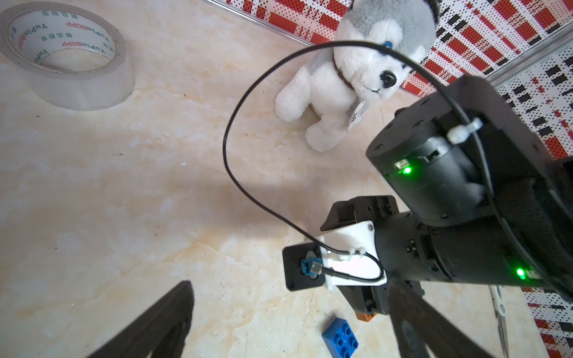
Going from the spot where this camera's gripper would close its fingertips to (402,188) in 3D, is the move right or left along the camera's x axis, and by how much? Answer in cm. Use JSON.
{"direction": "right", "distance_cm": 7.1}

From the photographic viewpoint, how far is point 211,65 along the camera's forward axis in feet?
1.08

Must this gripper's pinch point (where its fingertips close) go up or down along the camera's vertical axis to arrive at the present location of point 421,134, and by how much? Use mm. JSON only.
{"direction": "up", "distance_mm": 72}

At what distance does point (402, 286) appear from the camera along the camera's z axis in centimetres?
8.6

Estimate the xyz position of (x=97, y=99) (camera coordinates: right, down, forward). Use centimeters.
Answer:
(-21.3, -8.0, 22.2)

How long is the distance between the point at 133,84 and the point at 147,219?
16.7 cm

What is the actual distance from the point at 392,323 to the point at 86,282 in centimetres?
25.1

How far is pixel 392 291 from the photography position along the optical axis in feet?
0.30

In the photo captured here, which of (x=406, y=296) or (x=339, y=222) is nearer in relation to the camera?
(x=406, y=296)

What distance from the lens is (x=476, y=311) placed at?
403 millimetres

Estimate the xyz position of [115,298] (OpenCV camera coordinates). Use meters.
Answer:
(-0.163, 0.106, 0.188)

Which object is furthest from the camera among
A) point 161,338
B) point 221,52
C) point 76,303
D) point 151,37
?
point 221,52

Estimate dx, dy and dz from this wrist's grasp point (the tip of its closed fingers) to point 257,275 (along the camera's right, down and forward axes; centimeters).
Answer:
(-4.0, 6.4, 15.3)

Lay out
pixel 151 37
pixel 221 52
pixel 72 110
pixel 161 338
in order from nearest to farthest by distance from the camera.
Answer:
pixel 161 338
pixel 72 110
pixel 151 37
pixel 221 52

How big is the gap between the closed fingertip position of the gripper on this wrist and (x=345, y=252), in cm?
8.5

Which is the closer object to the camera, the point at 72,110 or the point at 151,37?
the point at 72,110

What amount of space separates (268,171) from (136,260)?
18.2cm

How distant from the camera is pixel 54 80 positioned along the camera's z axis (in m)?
0.19

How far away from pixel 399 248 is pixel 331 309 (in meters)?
0.16

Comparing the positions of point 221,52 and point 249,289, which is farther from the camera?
point 221,52

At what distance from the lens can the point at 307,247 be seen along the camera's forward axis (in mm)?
166

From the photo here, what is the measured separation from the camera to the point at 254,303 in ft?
0.78

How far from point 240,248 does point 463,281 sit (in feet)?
0.70

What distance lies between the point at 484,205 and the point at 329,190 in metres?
0.24

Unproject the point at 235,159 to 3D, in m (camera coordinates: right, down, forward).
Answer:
(-0.078, -0.023, 0.289)

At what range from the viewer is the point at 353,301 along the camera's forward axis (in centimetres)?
20.5

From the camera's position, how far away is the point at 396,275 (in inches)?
6.98
